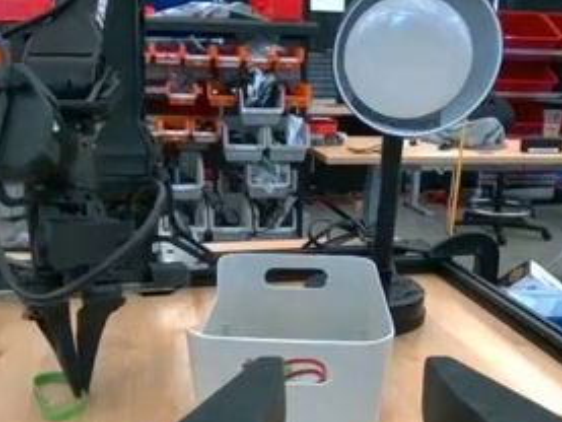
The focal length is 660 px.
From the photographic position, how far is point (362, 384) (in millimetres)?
411

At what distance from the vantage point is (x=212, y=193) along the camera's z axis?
251.9 cm

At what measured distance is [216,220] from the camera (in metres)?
2.54

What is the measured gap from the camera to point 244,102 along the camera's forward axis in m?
2.32

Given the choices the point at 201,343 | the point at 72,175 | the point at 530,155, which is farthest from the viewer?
the point at 530,155

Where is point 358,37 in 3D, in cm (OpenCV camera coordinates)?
(6.1, -13.6, 53.3)

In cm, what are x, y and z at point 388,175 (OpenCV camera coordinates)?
(11.9, -3.8, 73.2)

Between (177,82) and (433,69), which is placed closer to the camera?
(433,69)

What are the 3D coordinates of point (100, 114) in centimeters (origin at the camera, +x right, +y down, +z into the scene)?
(-13.7, -7.2, 50.6)

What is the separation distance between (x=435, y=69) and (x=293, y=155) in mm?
1865

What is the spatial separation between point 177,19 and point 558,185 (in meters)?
3.29

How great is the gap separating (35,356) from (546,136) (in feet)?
9.03

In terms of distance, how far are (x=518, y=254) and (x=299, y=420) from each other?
3485mm

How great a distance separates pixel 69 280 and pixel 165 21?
1973 mm

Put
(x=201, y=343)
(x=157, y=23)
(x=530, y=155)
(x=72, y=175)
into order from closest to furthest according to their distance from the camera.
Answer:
(x=201, y=343) < (x=72, y=175) < (x=157, y=23) < (x=530, y=155)

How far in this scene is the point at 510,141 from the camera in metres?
2.80

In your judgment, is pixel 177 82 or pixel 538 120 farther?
pixel 538 120

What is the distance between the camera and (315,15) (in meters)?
2.69

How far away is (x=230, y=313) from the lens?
1.917 ft

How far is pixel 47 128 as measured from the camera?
0.45 m

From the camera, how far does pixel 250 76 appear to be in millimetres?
2332

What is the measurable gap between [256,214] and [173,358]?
6.342 ft
